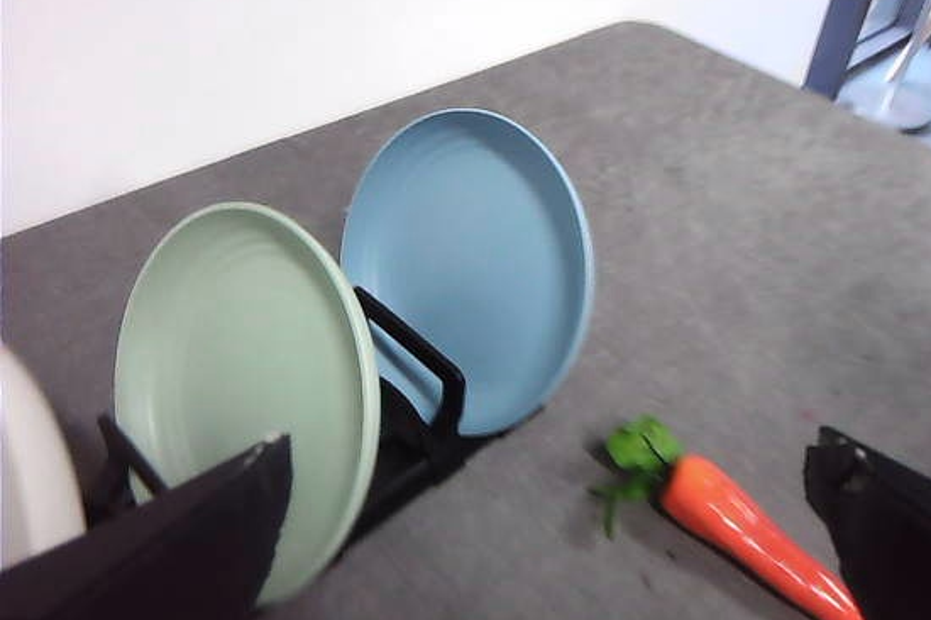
- With 12 o'clock as straight ahead, which is closer to the direction of the carrot located at x=754, y=531 for a viewer at the camera looking where it looks: 3 o'clock or 9 o'clock?
A. 3 o'clock
B. 9 o'clock
- A. 3 o'clock
- Does dragging the green plate located at x=239, y=366 rightward take it away from the middle of the image?
A. yes
B. no
- B. no
- After a left-right mirror of this image, would the part of the green plate located at x=239, y=366 sit in the left or right half?
A. left
B. right
- B. right
- To come at the carrot located at x=754, y=531 from its side facing away from the gripper, should you approach it from its left or right, in the camera's view?
A. left
B. right
- B. right
